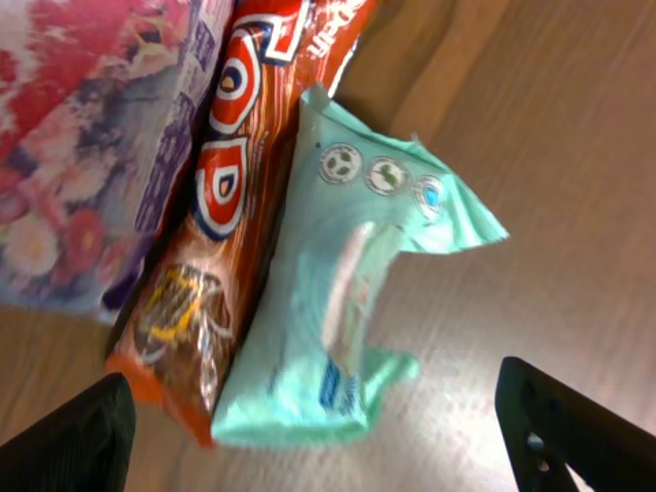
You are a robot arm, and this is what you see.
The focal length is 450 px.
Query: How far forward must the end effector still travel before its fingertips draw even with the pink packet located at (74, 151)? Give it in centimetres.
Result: About 3.4 cm.
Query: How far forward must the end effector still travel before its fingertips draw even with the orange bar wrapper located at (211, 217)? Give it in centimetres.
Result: About 5.9 cm.
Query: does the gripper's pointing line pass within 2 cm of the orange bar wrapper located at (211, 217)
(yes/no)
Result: No.
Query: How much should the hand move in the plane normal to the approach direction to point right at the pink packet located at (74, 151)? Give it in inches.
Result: Left 2.2 in, then up 1.9 in.
